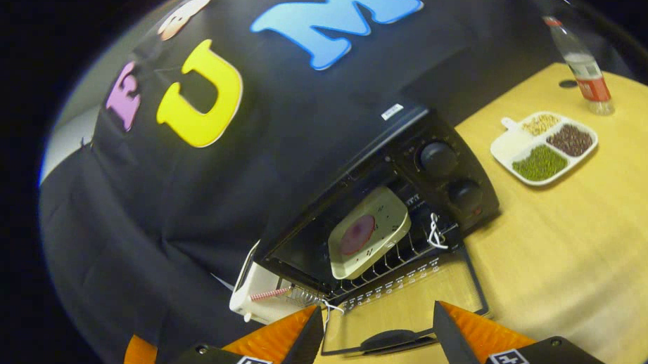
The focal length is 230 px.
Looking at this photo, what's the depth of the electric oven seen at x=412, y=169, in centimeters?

22.1

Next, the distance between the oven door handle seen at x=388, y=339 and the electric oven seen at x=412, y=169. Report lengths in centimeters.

22.0

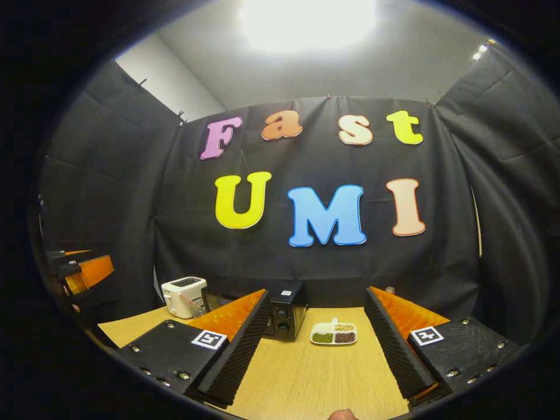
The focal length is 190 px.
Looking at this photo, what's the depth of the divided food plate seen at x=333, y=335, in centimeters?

46.0

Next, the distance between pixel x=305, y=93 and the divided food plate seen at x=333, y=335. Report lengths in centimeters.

261.7

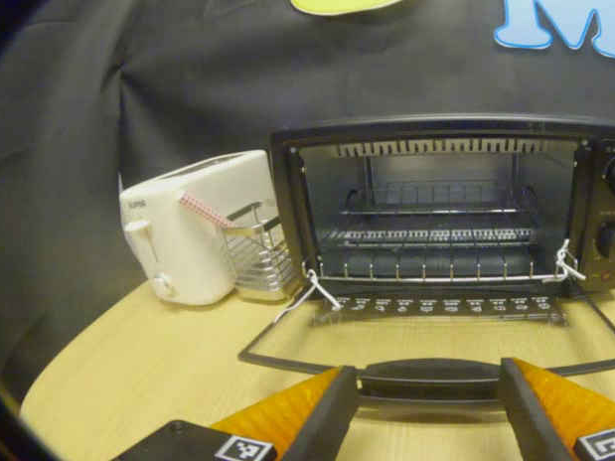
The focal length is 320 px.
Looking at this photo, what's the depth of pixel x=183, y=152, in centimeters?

71.8

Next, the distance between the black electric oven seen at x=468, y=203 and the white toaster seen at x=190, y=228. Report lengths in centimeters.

39.3

